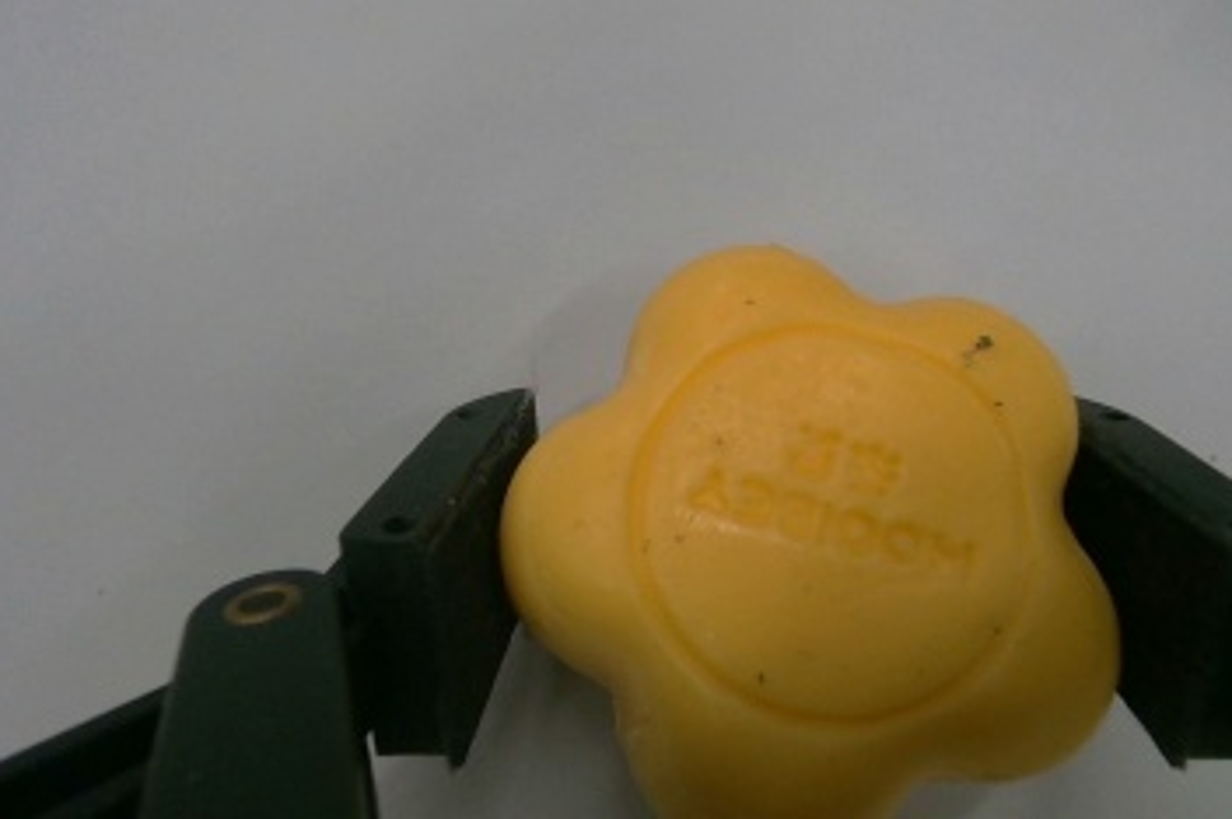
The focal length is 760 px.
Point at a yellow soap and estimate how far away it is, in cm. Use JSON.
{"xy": [796, 565], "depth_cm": 6.7}
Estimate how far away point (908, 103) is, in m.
0.130
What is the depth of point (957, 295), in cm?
11.8
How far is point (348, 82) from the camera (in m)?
0.127
